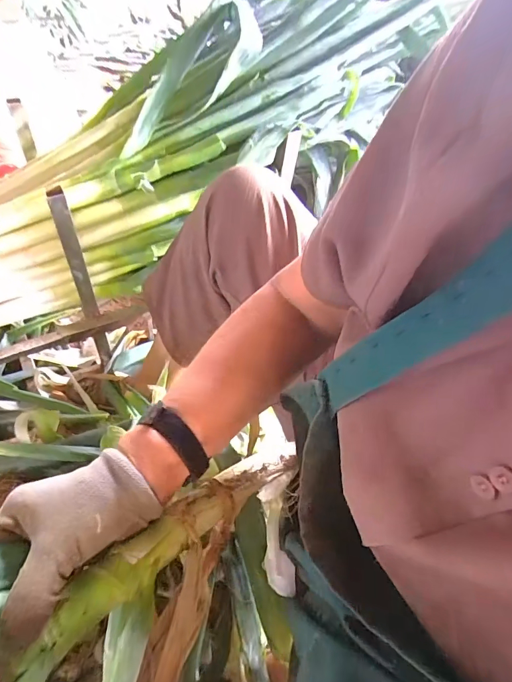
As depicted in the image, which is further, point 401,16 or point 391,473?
point 401,16

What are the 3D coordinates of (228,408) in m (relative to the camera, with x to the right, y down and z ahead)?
(-0.025, 0.059, 0.318)

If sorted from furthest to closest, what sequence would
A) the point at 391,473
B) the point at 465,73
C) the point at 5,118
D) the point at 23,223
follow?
the point at 5,118
the point at 23,223
the point at 391,473
the point at 465,73

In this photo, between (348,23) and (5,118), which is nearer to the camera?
(348,23)

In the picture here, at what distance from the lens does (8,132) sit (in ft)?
3.527

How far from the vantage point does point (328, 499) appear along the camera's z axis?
0.806 feet

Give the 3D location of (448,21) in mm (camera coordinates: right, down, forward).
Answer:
(320, -536, 758)

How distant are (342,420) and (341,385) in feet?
0.071

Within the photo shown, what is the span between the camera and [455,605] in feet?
0.660

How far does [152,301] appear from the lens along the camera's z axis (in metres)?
0.662

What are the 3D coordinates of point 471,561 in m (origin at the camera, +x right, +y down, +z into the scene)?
(0.099, 0.105, 0.183)

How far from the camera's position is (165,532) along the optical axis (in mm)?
272

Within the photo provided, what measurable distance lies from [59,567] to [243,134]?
611 mm

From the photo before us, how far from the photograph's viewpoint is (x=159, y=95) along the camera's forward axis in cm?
59.3

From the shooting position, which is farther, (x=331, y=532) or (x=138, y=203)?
(x=138, y=203)

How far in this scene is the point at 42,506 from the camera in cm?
23.7

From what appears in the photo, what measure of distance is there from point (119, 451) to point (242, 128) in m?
0.531

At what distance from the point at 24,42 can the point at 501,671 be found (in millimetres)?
1638

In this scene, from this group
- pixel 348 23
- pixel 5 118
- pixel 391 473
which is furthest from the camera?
pixel 5 118

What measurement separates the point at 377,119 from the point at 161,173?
416 mm

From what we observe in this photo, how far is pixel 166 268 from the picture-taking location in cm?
63.3

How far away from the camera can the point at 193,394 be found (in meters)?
0.305

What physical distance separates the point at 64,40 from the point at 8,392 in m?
2.041
